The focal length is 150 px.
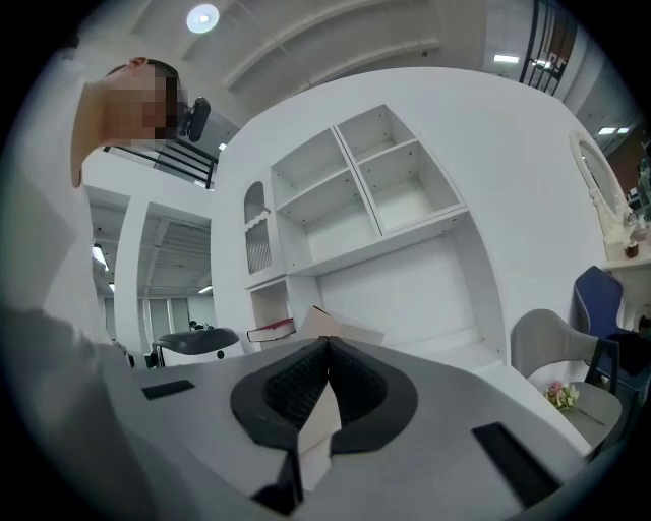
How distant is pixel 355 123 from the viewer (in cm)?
60.7

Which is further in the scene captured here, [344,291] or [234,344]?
[234,344]

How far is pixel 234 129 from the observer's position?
3.271 meters

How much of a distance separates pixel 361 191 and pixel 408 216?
293 millimetres

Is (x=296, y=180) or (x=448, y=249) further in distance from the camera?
(x=296, y=180)

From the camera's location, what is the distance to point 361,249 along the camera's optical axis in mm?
522

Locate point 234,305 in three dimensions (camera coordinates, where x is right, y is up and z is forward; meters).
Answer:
(-0.801, -0.377, 1.166)

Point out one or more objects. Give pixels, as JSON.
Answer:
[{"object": "raised box", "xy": [341, 329]}]

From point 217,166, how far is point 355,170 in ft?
8.908

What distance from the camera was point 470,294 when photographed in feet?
1.631

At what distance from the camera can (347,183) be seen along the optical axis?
0.636 metres

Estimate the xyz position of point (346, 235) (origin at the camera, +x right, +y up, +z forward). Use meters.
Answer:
(0.093, 0.135, 0.787)

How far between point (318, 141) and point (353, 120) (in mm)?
207

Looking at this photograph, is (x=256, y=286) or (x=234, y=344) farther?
(x=234, y=344)

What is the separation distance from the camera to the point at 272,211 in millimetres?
694

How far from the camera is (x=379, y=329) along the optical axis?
2.190 feet

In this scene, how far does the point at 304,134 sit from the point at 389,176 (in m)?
0.885

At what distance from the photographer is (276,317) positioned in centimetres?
82.7
